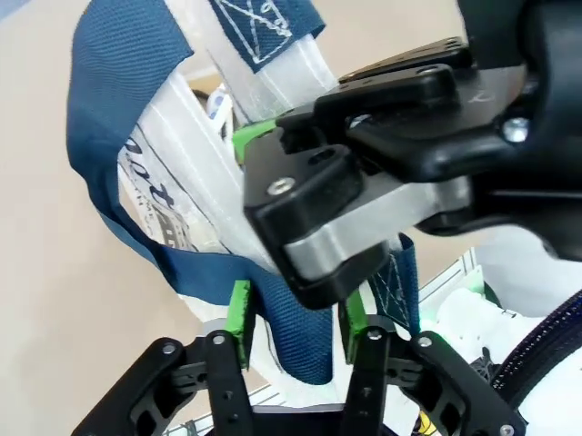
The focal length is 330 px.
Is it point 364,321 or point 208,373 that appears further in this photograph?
point 364,321

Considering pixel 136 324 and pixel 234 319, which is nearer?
pixel 234 319

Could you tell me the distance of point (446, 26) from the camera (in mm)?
447

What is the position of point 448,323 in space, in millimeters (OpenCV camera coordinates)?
(358, 230, 666)

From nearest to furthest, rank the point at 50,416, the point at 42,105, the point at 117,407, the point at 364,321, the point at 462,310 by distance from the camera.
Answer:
the point at 117,407
the point at 364,321
the point at 42,105
the point at 50,416
the point at 462,310

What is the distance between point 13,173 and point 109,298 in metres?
0.189

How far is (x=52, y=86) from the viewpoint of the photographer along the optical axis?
28.3 cm

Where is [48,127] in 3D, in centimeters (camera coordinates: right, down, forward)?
(-27.2, -10.7, 28.9)

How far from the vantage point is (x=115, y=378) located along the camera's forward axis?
13.67 inches

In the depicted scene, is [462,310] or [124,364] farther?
[462,310]

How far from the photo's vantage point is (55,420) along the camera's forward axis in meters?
0.318

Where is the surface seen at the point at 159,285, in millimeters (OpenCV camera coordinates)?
(-151, 73, 355)

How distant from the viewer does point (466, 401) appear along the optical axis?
74 millimetres

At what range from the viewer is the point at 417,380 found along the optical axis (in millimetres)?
96

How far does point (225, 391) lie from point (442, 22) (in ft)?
1.952

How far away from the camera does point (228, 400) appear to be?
0.269ft

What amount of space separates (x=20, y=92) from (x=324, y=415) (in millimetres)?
427

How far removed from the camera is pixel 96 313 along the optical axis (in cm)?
33.3

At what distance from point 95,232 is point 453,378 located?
0.361 meters

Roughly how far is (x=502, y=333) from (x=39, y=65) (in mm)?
872

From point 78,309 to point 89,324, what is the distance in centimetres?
2.3

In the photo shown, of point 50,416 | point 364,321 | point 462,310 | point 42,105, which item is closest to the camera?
point 364,321

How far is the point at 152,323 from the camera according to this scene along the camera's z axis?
14.06 inches
